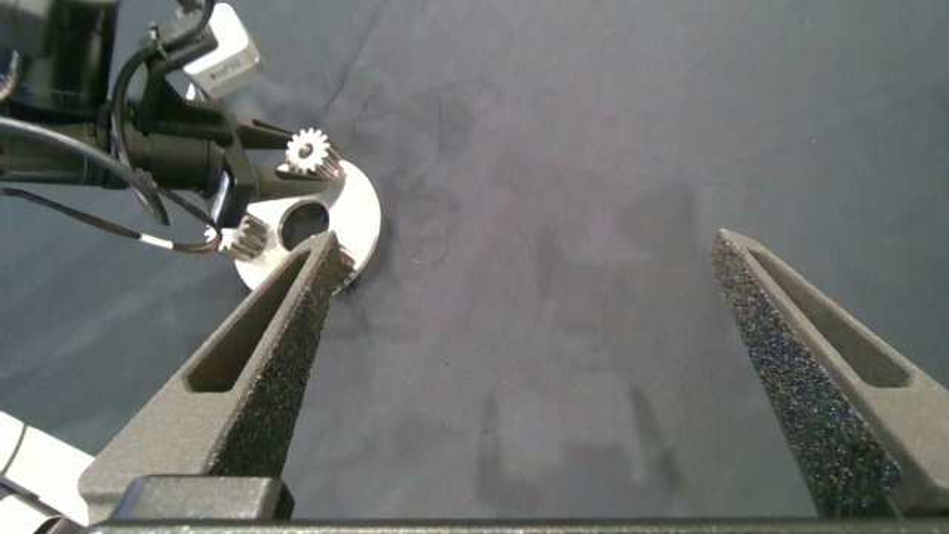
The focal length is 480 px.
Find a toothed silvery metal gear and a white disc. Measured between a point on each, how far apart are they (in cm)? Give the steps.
Toothed silvery metal gear: pixel (315, 160), depth ≈ 38.9 cm
White disc: pixel (347, 199), depth ≈ 42.4 cm
Difference in the image plane ≈ 3.1 cm
Depth difference = 42.4 - 38.9 = 3.5 cm
Straight-line distance = sqrt(difference in the image plane^2 + depth difference^2) = sqrt(3.1^2 + 3.5^2) = 4.7 cm
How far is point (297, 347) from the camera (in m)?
0.097
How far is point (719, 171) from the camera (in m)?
0.375
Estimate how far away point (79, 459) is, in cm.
42.3
